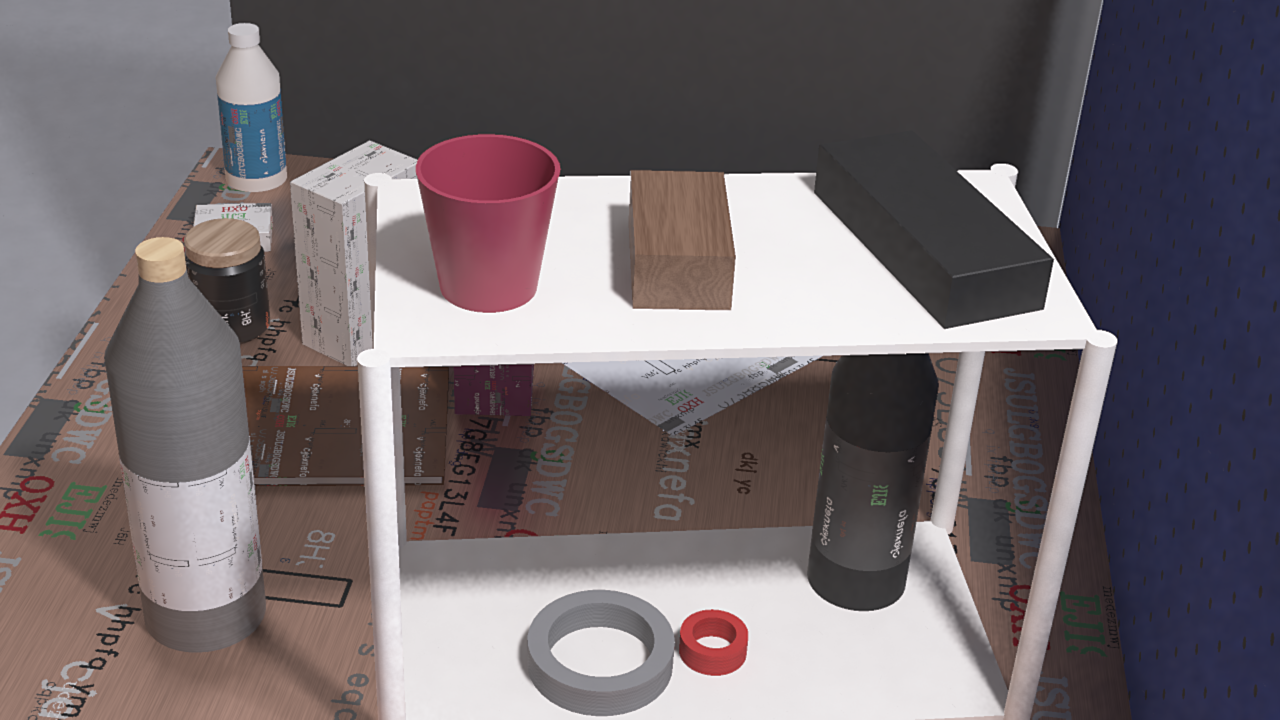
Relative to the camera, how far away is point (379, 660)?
115.7 cm

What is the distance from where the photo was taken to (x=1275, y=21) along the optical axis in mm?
1074

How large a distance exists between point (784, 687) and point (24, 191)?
2.588 meters

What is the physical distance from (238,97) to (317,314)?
0.320 meters

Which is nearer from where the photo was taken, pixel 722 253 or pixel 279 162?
pixel 722 253

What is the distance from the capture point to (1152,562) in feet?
4.125

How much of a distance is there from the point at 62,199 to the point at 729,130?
6.158 feet

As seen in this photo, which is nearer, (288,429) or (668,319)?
(668,319)

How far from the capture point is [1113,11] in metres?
1.658

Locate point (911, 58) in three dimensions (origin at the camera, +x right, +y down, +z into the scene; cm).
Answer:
(29.1, -32.3, 191.8)

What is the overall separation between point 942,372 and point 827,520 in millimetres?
353

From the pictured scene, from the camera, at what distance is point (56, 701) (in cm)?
124.3

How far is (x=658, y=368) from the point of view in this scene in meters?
1.610

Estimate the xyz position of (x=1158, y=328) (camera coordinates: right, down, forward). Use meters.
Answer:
(0.381, -0.023, 1.317)

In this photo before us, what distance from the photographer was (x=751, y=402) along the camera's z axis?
157.3 cm

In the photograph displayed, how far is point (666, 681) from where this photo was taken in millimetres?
1266

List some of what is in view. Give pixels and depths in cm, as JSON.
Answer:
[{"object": "box", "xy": [933, 229], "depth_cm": 110.7}, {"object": "block", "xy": [680, 241], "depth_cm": 108.2}]

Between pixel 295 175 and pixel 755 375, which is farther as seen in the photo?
pixel 295 175
